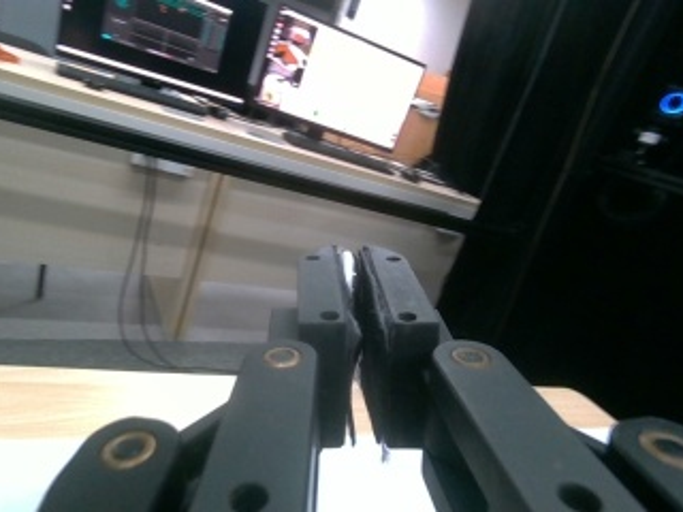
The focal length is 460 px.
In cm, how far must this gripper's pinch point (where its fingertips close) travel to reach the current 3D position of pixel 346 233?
153.8

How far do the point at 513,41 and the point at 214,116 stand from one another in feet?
3.984

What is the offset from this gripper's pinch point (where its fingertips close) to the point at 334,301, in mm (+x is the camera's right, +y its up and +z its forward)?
(-2, -1, -28)

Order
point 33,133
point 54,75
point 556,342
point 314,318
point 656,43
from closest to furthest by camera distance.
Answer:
1. point 314,318
2. point 33,133
3. point 54,75
4. point 656,43
5. point 556,342

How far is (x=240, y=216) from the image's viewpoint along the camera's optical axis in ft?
4.661

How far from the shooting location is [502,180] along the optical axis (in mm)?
1395

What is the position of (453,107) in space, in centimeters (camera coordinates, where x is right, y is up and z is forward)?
(49.6, 66.4, 211.2)

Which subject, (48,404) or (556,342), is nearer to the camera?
(48,404)

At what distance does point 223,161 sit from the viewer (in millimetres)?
970

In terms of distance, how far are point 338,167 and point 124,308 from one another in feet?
2.764

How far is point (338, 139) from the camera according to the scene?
181.2 centimetres

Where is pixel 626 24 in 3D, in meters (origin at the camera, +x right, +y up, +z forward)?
(0.764, 0.625, 1.303)

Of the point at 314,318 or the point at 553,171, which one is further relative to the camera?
the point at 553,171

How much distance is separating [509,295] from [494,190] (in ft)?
1.205

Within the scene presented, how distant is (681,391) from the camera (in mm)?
1221

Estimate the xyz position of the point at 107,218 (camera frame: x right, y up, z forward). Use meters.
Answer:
(-0.628, 0.100, 1.196)

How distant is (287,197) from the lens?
1.468m

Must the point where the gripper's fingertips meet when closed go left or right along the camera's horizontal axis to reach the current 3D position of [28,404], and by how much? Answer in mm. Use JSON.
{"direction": "left", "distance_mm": 232}

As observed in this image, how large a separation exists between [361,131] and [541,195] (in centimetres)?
69.1

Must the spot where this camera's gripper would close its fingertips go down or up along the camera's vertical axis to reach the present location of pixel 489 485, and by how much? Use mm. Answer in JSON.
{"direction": "down", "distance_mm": 19}

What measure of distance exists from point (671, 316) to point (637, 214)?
304mm

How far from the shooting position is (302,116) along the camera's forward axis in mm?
1663

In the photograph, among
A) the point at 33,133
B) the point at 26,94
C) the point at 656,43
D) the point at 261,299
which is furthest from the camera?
the point at 261,299

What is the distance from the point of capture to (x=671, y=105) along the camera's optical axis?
132.7cm

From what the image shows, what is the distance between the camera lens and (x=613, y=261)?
4.652 feet

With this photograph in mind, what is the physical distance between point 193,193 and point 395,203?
565mm
